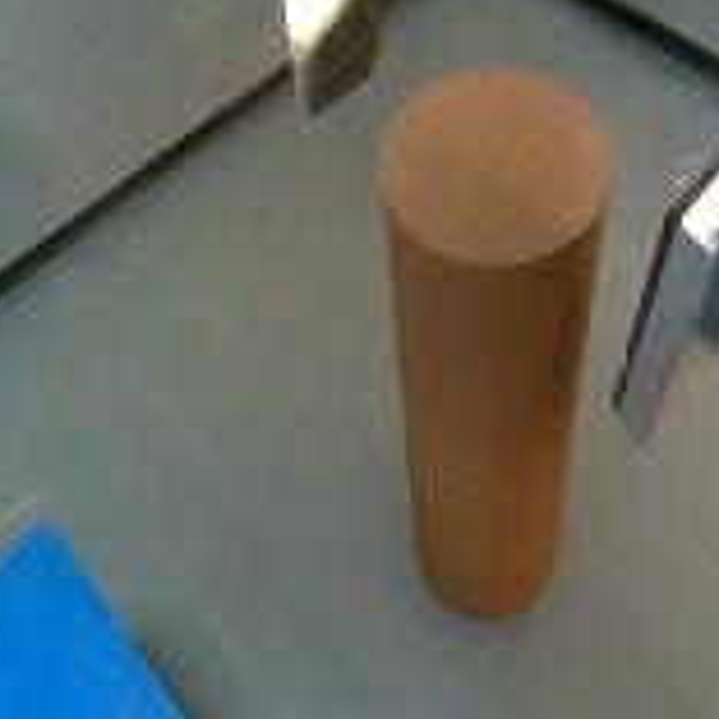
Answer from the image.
how far the surface at (375, 163) from the surface at (559, 168)
a: 0.168 metres
b: 0.099 metres
Answer: a
What is the depth value of the surface at (564, 34)?
a: 0.183 metres
b: 0.539 metres
c: 0.314 metres
Answer: c
Tell me how far it is between the surface at (509, 163) and the surface at (629, 186).
a: 0.041 metres
b: 0.081 metres
c: 0.160 metres
Answer: c
What is the depth value of the surface at (375, 163)?
a: 0.155 metres
b: 0.522 metres
c: 0.284 metres
Answer: c
Of the surface at (689, 246) and the surface at (343, 149), which sits deeper in the scene?
a: the surface at (689, 246)
b: the surface at (343, 149)
Answer: b
please estimate depth for the surface at (559, 168)
a: 0.255 metres
b: 0.176 metres
c: 0.122 metres
Answer: c
